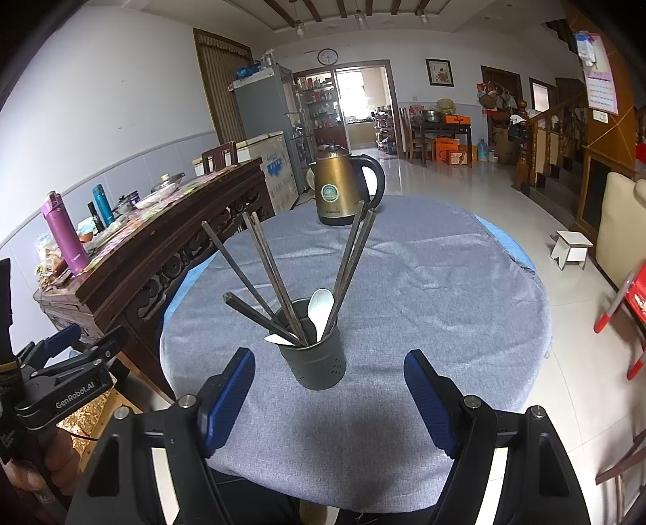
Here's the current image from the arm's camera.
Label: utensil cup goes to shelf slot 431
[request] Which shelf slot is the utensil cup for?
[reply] The utensil cup goes to shelf slot 431.
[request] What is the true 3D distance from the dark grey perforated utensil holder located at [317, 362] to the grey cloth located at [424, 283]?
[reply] 27.1cm
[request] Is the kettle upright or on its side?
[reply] Upright
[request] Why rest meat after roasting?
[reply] Resting helps the meat keep its juices when it is cut.
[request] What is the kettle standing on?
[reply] A round table with a cloth
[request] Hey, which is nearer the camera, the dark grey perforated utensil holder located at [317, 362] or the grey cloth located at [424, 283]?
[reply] the dark grey perforated utensil holder
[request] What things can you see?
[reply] A kettle, chopsticks and a white spoon in a cup, a cloth-covered table, bottles on a wooden sideboard, a wall clock and a staircase.
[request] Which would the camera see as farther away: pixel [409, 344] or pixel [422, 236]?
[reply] pixel [422, 236]
